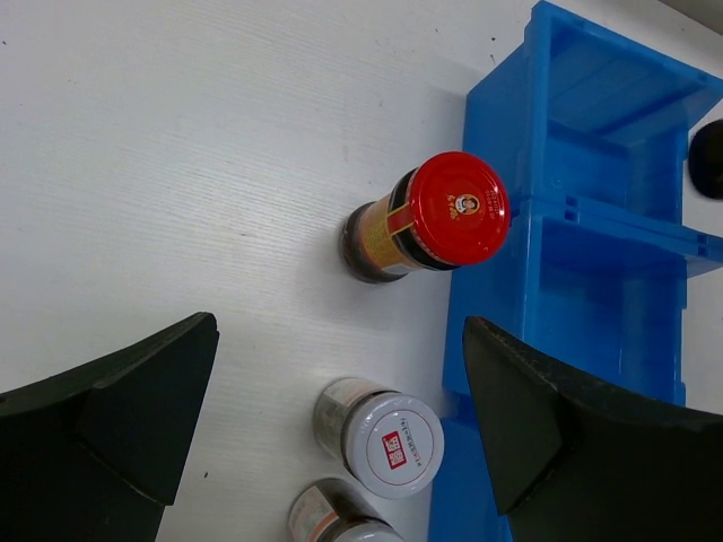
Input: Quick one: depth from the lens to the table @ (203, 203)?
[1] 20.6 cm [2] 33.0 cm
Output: 2
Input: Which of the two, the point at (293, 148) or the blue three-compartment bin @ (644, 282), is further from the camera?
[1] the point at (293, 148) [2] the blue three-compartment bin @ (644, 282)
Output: 2
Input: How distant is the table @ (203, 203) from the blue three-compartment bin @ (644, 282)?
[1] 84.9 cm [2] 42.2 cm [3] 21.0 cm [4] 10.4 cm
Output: 2
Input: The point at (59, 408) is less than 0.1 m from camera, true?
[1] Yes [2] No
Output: 1
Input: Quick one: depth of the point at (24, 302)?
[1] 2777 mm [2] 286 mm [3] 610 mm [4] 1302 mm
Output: 2
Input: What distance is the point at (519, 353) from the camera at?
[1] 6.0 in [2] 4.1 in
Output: 2
